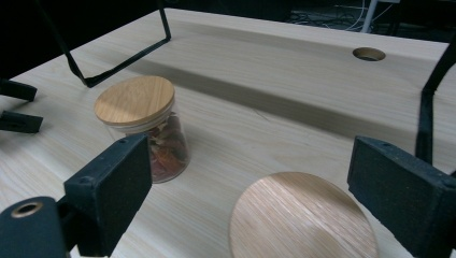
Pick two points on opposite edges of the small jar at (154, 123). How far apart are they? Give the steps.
Actual span ≈ 10.1 cm
Opposite edges: (120, 83), (188, 162)
Apparent span = √((188 − 120)² + (162 − 83)²) = 104 px
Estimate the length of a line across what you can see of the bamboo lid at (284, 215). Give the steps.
Actual span ≈ 6.4 cm
Opposite edges: (231, 215), (364, 215)
Apparent span = 364 − 231 = 133 px
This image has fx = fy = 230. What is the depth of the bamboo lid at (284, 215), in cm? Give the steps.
Distance from the camera = focal length × actual span / apparent span = 230 × 6.4 / 133 = 11.1 cm
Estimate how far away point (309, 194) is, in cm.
12.2
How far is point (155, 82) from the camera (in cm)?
21.3
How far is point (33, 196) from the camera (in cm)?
23.8
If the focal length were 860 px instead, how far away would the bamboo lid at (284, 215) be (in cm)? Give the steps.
Distance from the camera = focal length × actual span / apparent span = 860 × 6.4 / 133 = 41.4 cm
